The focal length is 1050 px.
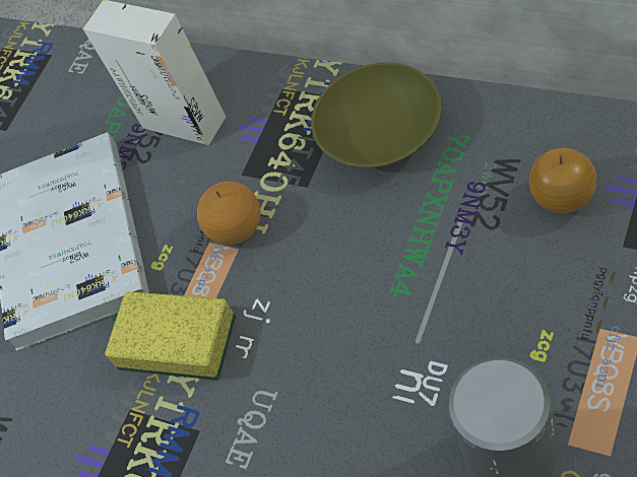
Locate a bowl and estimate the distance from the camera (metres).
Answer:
[376,115], 1.084 metres

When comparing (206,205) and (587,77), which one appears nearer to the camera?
(206,205)

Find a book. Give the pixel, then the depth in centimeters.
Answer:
(63, 242), 106.7 centimeters

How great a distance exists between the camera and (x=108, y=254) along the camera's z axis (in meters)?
1.045

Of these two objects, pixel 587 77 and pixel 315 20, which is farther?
pixel 315 20

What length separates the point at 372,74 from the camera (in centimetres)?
108.9

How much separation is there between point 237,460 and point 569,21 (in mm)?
838

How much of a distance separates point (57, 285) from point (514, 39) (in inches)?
31.59

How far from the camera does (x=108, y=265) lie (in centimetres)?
103.8

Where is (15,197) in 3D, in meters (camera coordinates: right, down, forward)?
(-0.326, -0.044, 1.116)

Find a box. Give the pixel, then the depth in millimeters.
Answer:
(155, 70), 1031 millimeters

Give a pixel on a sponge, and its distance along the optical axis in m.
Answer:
(171, 335), 0.965 m

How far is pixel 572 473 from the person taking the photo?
2.778 ft

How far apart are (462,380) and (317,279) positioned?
24.5 cm

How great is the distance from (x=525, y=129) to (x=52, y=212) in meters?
0.493

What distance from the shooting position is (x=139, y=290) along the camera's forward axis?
1019 millimetres

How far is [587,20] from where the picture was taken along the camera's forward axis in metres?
1.438

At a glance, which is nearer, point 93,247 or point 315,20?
point 93,247

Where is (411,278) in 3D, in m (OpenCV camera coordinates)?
(0.087, 0.037, 0.976)

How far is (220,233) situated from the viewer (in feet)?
3.306

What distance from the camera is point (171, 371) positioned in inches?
38.29
